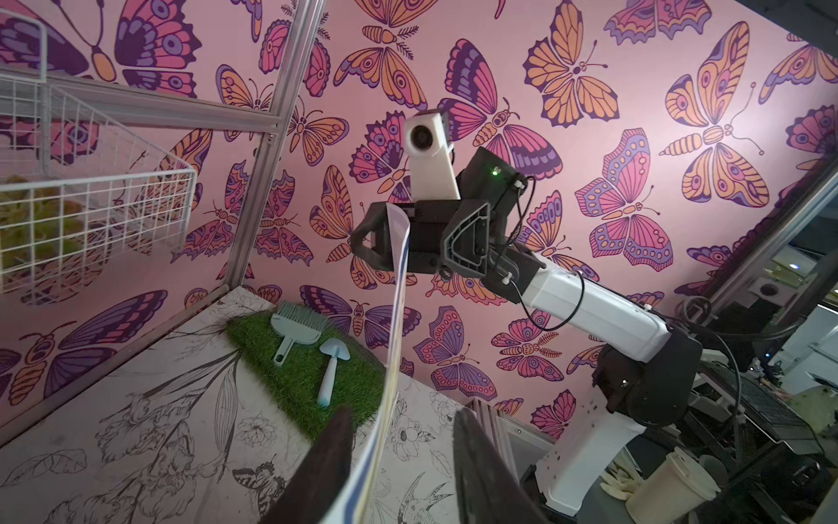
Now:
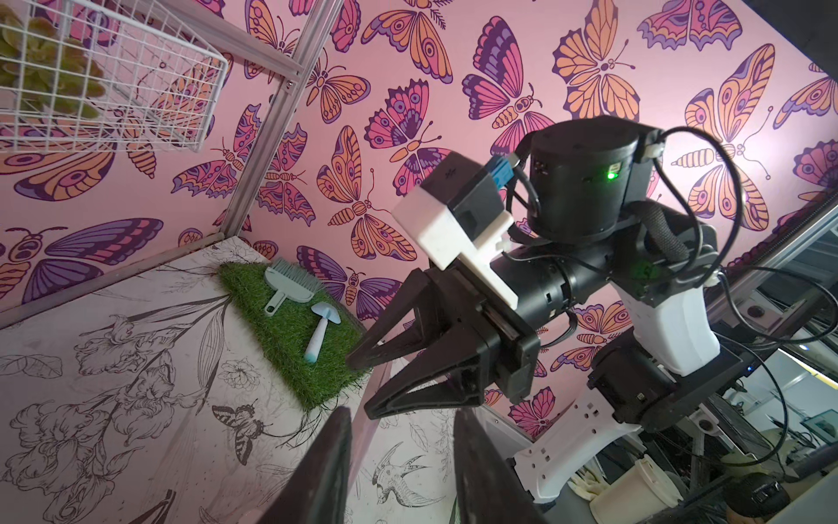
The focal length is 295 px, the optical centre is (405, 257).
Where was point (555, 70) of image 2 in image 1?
[528, 81]
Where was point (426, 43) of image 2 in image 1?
[396, 75]
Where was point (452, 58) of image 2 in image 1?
[424, 85]
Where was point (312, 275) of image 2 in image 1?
[317, 313]
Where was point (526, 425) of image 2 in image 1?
[550, 429]
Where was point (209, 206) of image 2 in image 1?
[209, 264]
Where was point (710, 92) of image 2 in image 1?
[688, 78]
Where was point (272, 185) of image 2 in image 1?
[268, 232]
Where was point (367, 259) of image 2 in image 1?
[369, 289]
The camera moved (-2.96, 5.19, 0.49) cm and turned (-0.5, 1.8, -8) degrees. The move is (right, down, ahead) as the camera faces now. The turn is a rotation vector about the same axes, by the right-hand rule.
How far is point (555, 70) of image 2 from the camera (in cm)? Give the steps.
Same point in image 1: (528, 81)
Lens distortion: small, but non-square pixels can throw off triangulation
Depth by eye ≈ 58.3 cm
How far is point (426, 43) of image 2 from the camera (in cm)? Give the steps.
Same point in image 1: (396, 75)
Lens distortion: small, but non-square pixels can throw off triangulation
Depth by eye ≈ 59.9 cm
